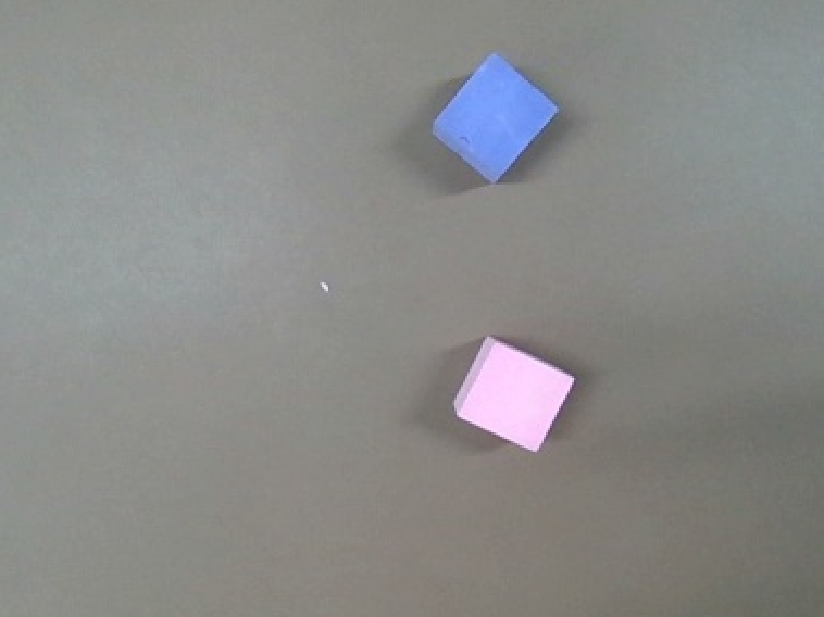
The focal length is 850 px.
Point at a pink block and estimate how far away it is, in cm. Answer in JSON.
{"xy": [514, 392], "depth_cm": 59.3}
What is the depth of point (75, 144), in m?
0.643
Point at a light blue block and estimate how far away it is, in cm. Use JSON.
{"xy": [498, 114], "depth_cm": 56.7}
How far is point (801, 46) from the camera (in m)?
0.608
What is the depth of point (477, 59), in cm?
62.1
